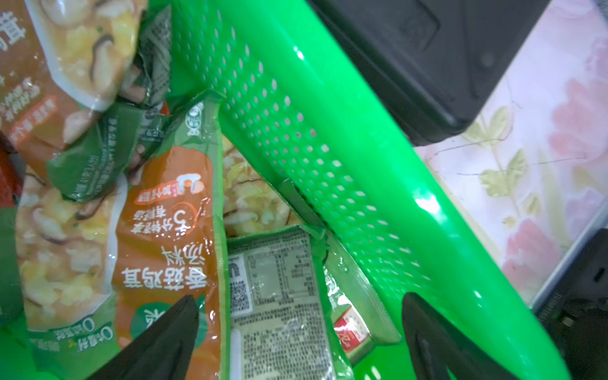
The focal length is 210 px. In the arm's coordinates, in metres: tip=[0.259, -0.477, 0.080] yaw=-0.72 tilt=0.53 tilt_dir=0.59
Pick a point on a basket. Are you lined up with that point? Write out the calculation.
Basket: at (229, 40)
Going straight down, the gripper lands at: (293, 281)
Offset right in the image: about -0.030 m
Offset up in the image: about 0.103 m
Image right, in the arm's axes = (cos(yaw), sin(yaw)) = (cos(-0.72), sin(-0.72)) = (0.752, -0.659)
Image up, in the arm's axes = (-sin(yaw), cos(yaw)) = (0.659, 0.752)
Move = offset right * image right + offset up * image up = -0.030 * (0.752, -0.659) + 0.103 * (0.659, 0.752) = (0.045, 0.097) m
Goal = tip + move = (0.259, -0.477) + (0.045, 0.097) = (0.304, -0.380) m
Length of the move = sqrt(0.045^2 + 0.097^2) = 0.107 m
Lined up (within 0.02 m)? 0.107 >= 0.02, so no
